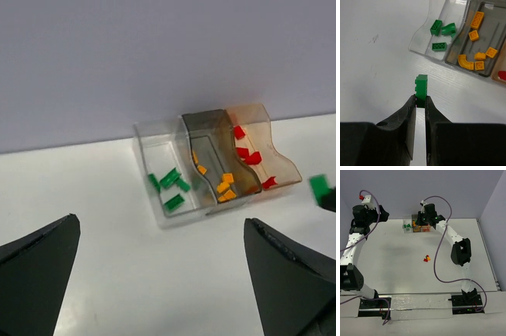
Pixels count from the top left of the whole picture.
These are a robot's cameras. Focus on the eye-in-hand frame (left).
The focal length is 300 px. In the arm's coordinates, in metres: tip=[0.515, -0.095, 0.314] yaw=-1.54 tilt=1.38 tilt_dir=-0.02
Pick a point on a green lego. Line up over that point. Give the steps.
Green lego: at (320, 187)
Spot straight below the gripper: (120, 301)
Offset right in the picture ≈ 0.186 m
Offset up in the picture ≈ 0.094 m
Picture right, in the arm's axes = (cos(yaw), sin(yaw)) = (cos(-1.54), sin(-1.54)) = (0.031, -1.000)
Picture up, in the arm's axes = (-sin(yaw), cos(yaw)) = (1.000, 0.031)
Move = offset right × picture right + offset up × picture up = 0.186 × (0.031, -1.000) + 0.094 × (1.000, 0.031) = (0.100, -0.183) m
Goal = tip + move = (0.515, -0.095) + (0.100, -0.183) = (0.615, -0.278) m
Length of the move = √(0.100² + (-0.183)²) = 0.209 m
Lined up to begin with (within 0.02 m)? 0.209 ≥ 0.02, so no
